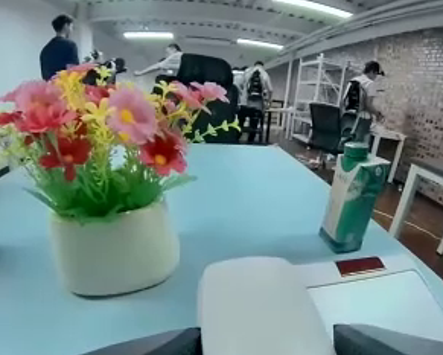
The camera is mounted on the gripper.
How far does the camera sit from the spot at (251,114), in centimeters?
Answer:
419.1 cm
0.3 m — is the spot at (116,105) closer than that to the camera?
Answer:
Yes
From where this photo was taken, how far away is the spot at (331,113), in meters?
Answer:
2.654 m
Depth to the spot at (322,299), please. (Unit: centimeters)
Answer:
11.1 cm
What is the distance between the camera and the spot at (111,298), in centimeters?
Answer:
19.1 cm
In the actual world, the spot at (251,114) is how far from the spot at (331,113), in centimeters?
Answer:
176.1 cm
